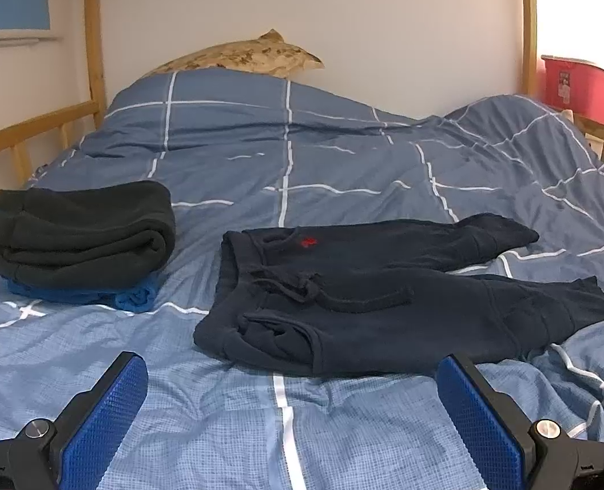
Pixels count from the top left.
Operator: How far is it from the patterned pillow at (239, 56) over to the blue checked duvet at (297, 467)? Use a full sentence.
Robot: Measured in 3D, the distance from the patterned pillow at (239, 56) to the blue checked duvet at (297, 467) is 103.7 cm.
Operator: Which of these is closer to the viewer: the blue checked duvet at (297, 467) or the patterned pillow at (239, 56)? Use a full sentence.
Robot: In the depth comparison of the blue checked duvet at (297, 467) and the patterned pillow at (239, 56), the closer one is the blue checked duvet.
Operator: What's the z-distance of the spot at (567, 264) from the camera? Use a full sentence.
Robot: The spot at (567, 264) sits 41.4 cm from the camera.
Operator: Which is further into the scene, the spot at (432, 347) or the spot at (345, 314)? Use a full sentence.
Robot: For the spot at (432, 347) versus the spot at (345, 314), the deeper object is the spot at (345, 314).
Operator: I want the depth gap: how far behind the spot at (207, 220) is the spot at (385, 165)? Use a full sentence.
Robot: Relative to the camera, the spot at (385, 165) is deeper than the spot at (207, 220) by 18.2 cm.
